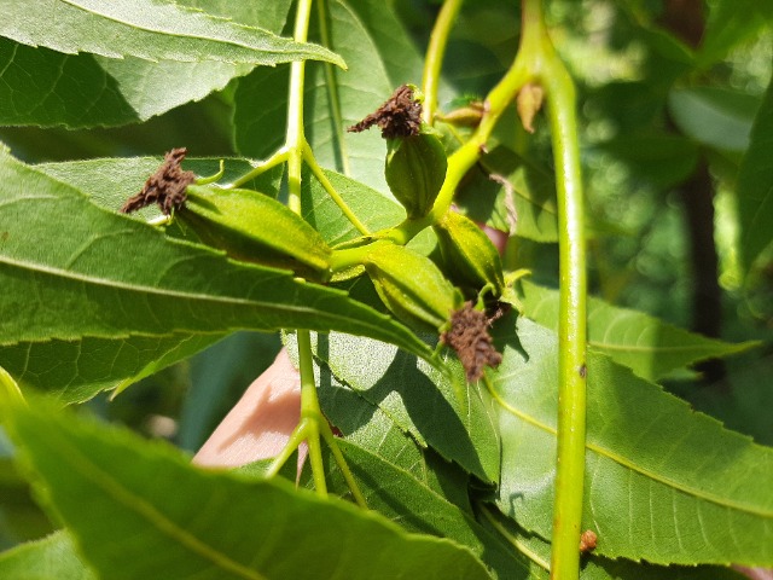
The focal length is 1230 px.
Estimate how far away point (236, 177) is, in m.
0.15
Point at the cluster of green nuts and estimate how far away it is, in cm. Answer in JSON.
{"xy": [375, 256], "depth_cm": 13.9}
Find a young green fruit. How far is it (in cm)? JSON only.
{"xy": [255, 230], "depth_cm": 13.4}
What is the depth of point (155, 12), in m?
0.14
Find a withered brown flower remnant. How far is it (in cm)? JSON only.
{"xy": [471, 341], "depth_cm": 13.1}
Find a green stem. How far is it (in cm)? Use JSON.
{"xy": [469, 151], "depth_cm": 16.5}
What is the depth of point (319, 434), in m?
0.14
